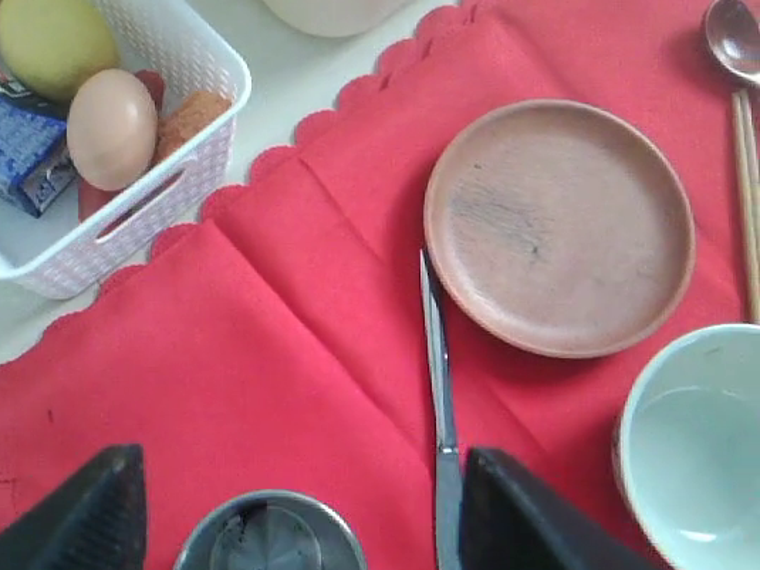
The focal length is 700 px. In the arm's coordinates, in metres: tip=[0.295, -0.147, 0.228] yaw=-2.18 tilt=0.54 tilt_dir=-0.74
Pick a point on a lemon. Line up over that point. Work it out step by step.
Lemon: pixel (57, 43)
Going straight down, the gripper lands at: (266, 455)
Offset right in the picture ≈ -0.106 m
Offset up in the picture ≈ 0.199 m
Picture right, in the arm's axes = (cos(yaw), sin(yaw)) = (cos(-2.18), sin(-2.18)) = (-0.572, -0.820)
Picture up, in the arm's axes = (-sin(yaw), cos(yaw)) = (0.820, -0.572)
Move = offset right × picture right + offset up × picture up = -0.106 × (-0.572, -0.820) + 0.199 × (0.820, -0.572) = (0.224, -0.027) m
Goal = tip + move = (0.295, -0.147) + (0.224, -0.027) = (0.519, -0.174) m
Distance to move = √(0.224² + (-0.027)²) = 0.226 m
Lined up before the move (within 0.02 m)? 0.226 ≥ 0.02, so no
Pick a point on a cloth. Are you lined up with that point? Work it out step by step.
Cloth: pixel (256, 354)
Going straight down, the gripper lands at: (266, 455)
Offset right in the picture ≈ -0.007 m
Offset up in the picture ≈ 0.051 m
Picture right, in the arm's axes = (cos(yaw), sin(yaw)) = (cos(-2.18), sin(-2.18)) = (-0.572, -0.820)
Picture up, in the arm's axes = (-sin(yaw), cos(yaw)) = (0.820, -0.572)
Move = offset right × picture right + offset up × picture up = -0.007 × (-0.572, -0.820) + 0.051 × (0.820, -0.572) = (0.046, -0.023) m
Goal = tip + move = (0.295, -0.147) + (0.046, -0.023) = (0.341, -0.170) m
Distance to move = √(0.046² + (-0.023)²) = 0.051 m
Lined up (within 0.02 m)? 0.051 ≥ 0.02, so no
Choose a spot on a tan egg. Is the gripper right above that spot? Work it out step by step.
Tan egg: pixel (111, 134)
Going straight down, the gripper lands at: (266, 455)
Offset right in the picture ≈ -0.075 m
Offset up in the picture ≈ 0.145 m
Picture right, in the arm's axes = (cos(yaw), sin(yaw)) = (cos(-2.18), sin(-2.18)) = (-0.572, -0.820)
Picture up, in the arm's axes = (-sin(yaw), cos(yaw)) = (0.820, -0.572)
Move = offset right × picture right + offset up × picture up = -0.075 × (-0.572, -0.820) + 0.145 × (0.820, -0.572) = (0.162, -0.021) m
Goal = tip + move = (0.295, -0.147) + (0.162, -0.021) = (0.457, -0.168) m
Distance to move = √(0.162² + (-0.021)²) = 0.163 m
Lined up (within 0.02 m)? 0.163 ≥ 0.02, so no
